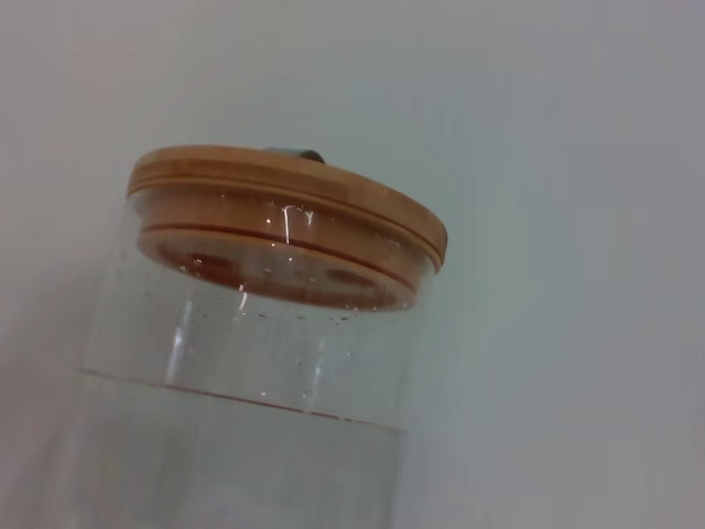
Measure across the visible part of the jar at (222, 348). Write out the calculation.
Actual size ≈ 18.2 cm
Edge pixels: (94, 322), (404, 386)
Size in the image = sqrt((404 - 94)^2 + (386 - 322)^2) = 317 px
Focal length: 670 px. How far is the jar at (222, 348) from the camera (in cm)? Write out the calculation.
Distance from the camera = focal length * actual size / size in the image = 670 * 18.2 / 317 = 38.5 cm
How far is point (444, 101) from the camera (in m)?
0.44
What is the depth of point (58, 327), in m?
0.37
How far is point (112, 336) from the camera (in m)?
0.36
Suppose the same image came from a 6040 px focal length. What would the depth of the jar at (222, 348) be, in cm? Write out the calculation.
Distance from the camera = focal length * actual size / size in the image = 6040 * 18.2 / 317 = 346.8 cm
